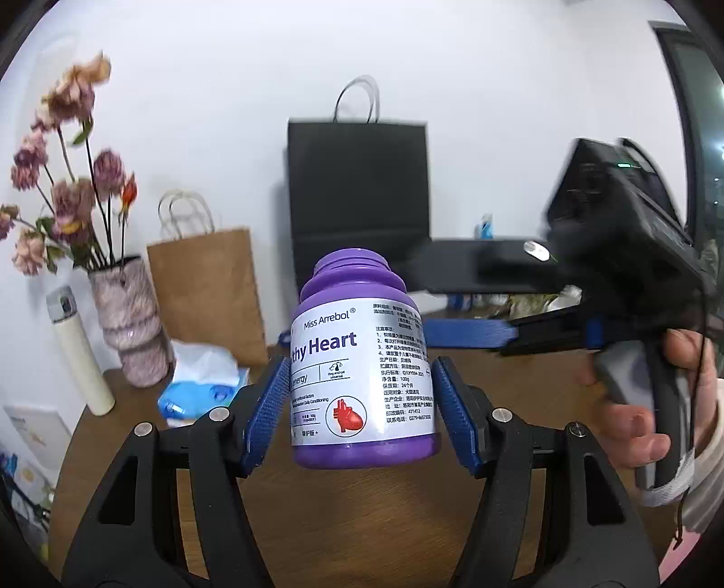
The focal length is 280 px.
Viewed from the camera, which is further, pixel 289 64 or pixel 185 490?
pixel 289 64

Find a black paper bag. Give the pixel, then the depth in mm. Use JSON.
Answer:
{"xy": [358, 195], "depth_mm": 447}

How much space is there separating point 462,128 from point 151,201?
29.32 inches

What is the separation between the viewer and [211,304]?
46.0 cm

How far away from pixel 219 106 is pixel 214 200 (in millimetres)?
194

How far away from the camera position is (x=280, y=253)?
0.551m

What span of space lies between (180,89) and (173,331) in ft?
1.589

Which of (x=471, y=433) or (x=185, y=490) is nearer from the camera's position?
(x=471, y=433)

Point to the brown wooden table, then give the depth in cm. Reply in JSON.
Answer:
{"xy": [362, 520], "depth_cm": 22.2}

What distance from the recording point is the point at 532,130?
27.57 inches

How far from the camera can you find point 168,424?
12.82 inches

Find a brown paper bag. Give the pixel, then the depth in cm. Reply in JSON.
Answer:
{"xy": [208, 294], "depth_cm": 45.6}

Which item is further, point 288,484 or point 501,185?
point 501,185

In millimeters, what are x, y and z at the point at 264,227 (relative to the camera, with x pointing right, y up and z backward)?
(-188, 119, -523)

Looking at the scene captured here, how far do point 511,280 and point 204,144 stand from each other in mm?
556

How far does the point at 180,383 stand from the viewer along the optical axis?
0.342 m

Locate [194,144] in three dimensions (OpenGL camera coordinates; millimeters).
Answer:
(-316, 273, -413)

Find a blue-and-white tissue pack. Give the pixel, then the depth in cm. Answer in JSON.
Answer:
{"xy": [204, 385], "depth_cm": 34.8}

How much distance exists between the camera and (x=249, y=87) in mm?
413

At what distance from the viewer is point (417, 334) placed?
0.355 ft

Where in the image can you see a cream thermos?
(79, 353)

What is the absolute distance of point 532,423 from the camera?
1.093 ft
